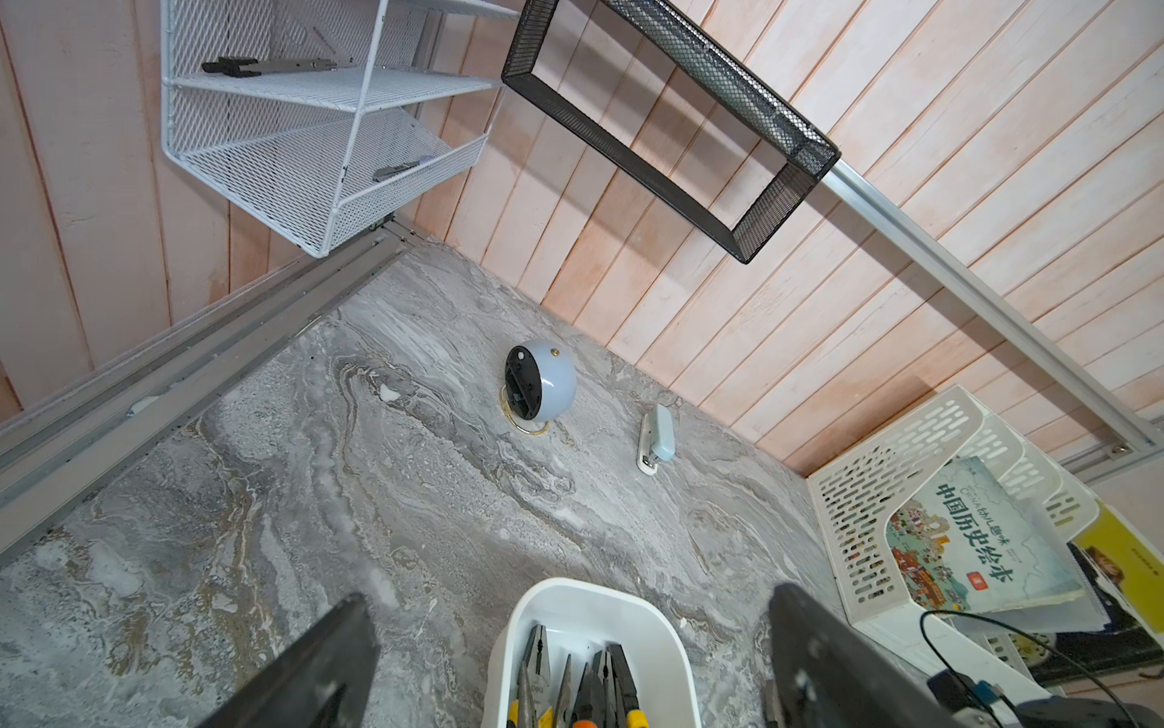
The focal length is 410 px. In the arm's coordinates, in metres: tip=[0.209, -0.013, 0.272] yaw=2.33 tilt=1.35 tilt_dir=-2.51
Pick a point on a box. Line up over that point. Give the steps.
Box: pixel (592, 589)
Going straight down, the gripper lands: below the picture
Error right in the picture ~ 0.132 m
Error up in the picture ~ 0.101 m
Picture right, in the arm's axes = (cos(yaw), sin(yaw)) = (cos(2.33), sin(2.33)) = (-0.688, 0.725)
Picture up, in the arm's axes = (-sin(yaw), cos(yaw)) = (-0.725, -0.688)
Move = error right * picture right + error up * picture up = 0.132 * (-0.688, 0.725) + 0.101 * (-0.725, -0.688) = (-0.164, 0.026) m
Target = tip + move = (0.209, -0.013) + (-0.164, 0.026) = (0.045, 0.013) m
Length of the move = sqrt((-0.164)**2 + 0.026**2) = 0.166 m
Lined up before moving (within 0.02 m)? 0.166 >= 0.02, so no
